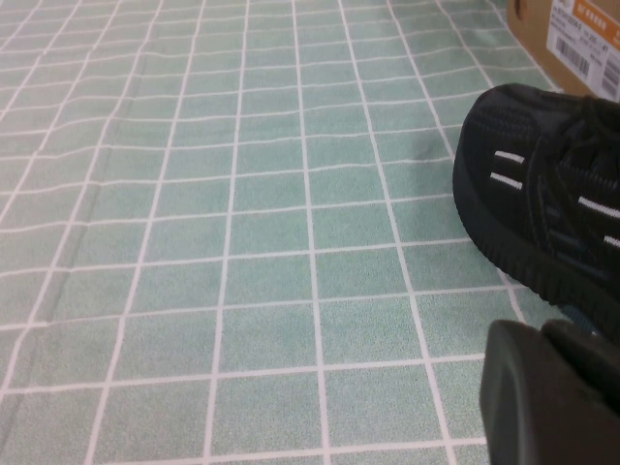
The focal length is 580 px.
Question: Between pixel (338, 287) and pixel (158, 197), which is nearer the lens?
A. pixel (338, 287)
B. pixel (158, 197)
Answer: A.

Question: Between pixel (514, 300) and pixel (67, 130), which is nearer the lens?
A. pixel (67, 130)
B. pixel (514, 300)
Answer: B.

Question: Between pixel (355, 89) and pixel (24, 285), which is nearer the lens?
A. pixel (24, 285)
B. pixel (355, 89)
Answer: A.

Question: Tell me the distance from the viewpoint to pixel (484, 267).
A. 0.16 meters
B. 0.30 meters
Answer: B.

